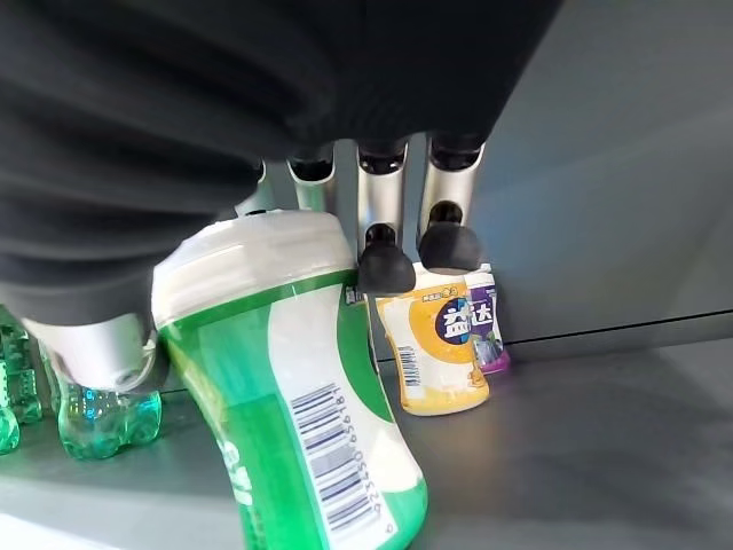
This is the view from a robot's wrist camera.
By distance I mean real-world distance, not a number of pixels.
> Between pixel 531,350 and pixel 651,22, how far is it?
24.8 centimeters
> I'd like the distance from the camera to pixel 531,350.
Looks like 29.8 centimeters.
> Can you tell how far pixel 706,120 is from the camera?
Somewhere near 24.1 centimeters.
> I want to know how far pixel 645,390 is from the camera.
Roughly 18.2 centimeters.
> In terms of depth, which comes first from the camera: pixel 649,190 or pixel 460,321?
Going with pixel 460,321.
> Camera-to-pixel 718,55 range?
Around 23.0 centimeters.
